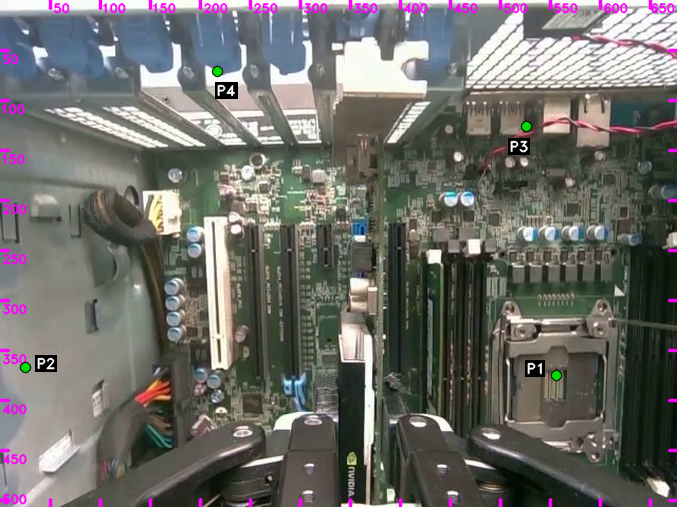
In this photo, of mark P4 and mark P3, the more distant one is mark P3.
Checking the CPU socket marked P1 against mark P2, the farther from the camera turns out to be the CPU socket marked P1.
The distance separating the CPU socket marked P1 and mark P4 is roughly 0.244 m.
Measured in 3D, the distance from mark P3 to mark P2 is 0.252 m.
